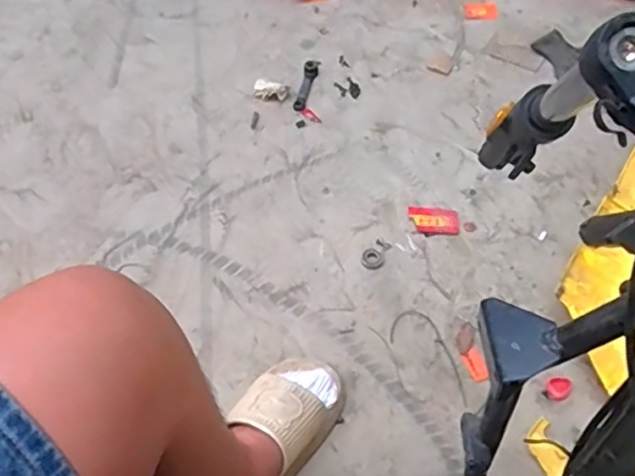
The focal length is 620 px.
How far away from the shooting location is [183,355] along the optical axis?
429mm

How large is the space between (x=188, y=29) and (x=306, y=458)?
1.013 m

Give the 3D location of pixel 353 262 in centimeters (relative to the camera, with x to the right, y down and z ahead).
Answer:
(5.8, 3.9, 100.8)

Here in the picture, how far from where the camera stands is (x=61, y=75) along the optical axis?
1285 mm

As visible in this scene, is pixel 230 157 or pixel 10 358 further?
pixel 230 157

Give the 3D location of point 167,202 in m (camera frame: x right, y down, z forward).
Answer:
(-0.261, -0.061, 1.083)

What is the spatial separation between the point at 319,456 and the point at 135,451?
48.3cm

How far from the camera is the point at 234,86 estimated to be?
126.1cm

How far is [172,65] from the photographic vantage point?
1.328 metres

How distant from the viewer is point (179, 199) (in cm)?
109.0

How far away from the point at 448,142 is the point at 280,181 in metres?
0.329

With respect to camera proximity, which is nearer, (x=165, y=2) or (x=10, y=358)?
(x=10, y=358)

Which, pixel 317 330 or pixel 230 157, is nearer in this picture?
pixel 317 330

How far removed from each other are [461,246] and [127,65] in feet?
2.621

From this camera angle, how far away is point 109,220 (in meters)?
1.062

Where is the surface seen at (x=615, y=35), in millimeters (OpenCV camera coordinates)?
(167, -113, 349)

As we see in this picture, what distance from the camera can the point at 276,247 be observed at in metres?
1.025

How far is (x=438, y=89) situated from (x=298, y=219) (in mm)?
448

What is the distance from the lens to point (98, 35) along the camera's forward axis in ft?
4.529

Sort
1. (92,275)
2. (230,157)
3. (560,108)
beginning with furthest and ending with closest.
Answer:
(230,157)
(560,108)
(92,275)

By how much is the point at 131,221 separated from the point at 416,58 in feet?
2.279

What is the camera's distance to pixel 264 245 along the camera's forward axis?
103.1 cm

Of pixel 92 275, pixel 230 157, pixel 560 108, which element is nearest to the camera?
pixel 92 275
